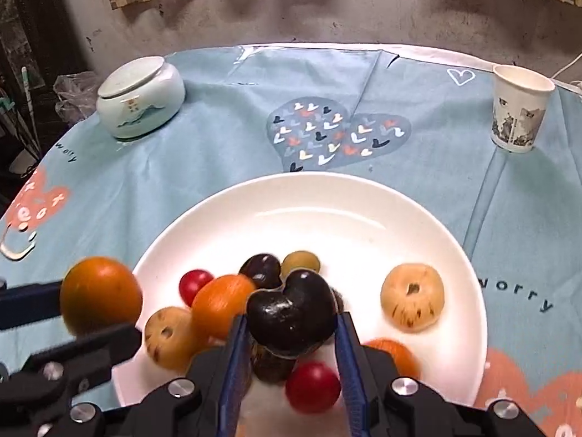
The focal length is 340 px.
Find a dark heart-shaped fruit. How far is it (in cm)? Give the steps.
Location: (291, 321)
Edge pixels: (253, 337), (332, 294)
Size in pixels = √((332 - 253)² + (337 - 294)²) = 90 px
Physical size ≈ 3.0 cm
Distance from the camera = focal length × physical size / size in pixels = 340 × 3.0 / 90 = 11.3 cm
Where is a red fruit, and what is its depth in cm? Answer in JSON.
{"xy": [312, 386], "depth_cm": 17.9}
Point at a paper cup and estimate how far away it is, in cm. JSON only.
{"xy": [521, 93], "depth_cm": 25.8}
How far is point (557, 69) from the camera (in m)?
0.69
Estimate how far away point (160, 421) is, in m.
0.07
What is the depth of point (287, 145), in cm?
36.3
